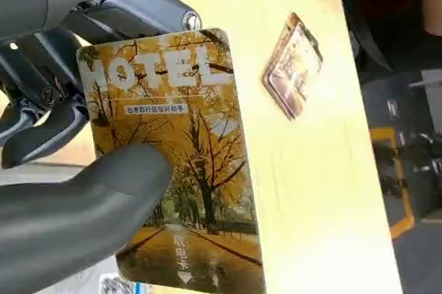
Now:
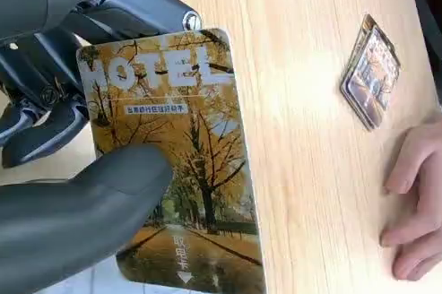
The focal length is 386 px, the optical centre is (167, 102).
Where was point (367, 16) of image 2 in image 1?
[291, 14]
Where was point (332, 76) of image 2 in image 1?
[257, 70]
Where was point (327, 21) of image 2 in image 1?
[252, 17]
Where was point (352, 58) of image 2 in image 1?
[275, 53]
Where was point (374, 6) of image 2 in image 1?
[301, 6]
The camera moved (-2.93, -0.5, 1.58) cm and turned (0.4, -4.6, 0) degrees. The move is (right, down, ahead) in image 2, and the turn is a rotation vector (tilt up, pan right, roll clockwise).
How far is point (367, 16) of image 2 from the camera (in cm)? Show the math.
In image 1: (291, 14)
Lens distortion: small
Without the rotation = (291, 14) rotated by (-0.4, 4.6, 0) degrees = (326, 14)
Shift in x = 326 - 367 = -41 px
Pixels from centre = 326 - 167 = 159 px
Depth = (focal length * move right - pixels from centre * move ahead) / shift = (386 * (-2.93) - 159 * 1.58) / (-41) = (-1130.98 - 251.22) / (-41) = -1382.2 / (-41) = 33.7 cm
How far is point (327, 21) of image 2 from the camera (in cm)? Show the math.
In image 1: (252, 17)
Lens distortion: small
Without the rotation = (252, 17) rotated by (-0.4, 4.6, 0) degrees = (285, 18)
Shift in x = 285 - 327 = -42 px
Pixels from centre = 285 - 167 = 118 px
Depth = (focal length * move right - pixels from centre * move ahead) / shift = (386 * (-2.93) - 118 * 1.58) / (-42) = (-1130.98 - 186.44) / (-42) = -1317.42 / (-42) = 31.4 cm
